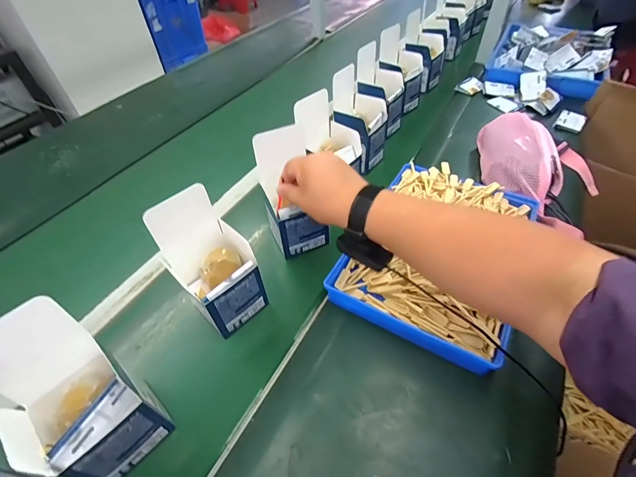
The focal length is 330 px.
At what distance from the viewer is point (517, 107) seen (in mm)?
815

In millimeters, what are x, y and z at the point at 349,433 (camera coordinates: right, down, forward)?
(36, 219, 372)

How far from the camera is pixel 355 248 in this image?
1.345ft

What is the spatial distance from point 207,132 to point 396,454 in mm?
788

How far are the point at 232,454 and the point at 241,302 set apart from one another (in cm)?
17.0

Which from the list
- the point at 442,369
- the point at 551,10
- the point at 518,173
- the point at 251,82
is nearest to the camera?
the point at 442,369

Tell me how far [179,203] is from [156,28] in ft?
7.099

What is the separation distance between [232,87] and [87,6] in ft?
4.496

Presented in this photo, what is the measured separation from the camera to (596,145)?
2.843ft

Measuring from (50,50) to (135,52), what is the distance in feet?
1.456

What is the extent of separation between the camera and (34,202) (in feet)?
2.214

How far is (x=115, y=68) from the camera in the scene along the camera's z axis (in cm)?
192.5

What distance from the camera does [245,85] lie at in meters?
1.003

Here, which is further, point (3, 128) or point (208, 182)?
point (3, 128)

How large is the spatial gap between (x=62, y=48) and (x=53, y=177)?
4.763ft

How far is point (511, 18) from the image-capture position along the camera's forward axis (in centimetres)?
145.5

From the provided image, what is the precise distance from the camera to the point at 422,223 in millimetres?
343

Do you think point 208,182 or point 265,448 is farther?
point 208,182

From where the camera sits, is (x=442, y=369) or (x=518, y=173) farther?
(x=518, y=173)

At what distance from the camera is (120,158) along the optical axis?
2.521ft

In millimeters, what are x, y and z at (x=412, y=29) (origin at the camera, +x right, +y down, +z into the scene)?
(253, -561, 886)

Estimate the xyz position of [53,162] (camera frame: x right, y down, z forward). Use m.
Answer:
(-0.602, -0.173, 0.752)

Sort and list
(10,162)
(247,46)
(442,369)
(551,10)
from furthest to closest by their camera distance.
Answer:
(551,10), (247,46), (10,162), (442,369)
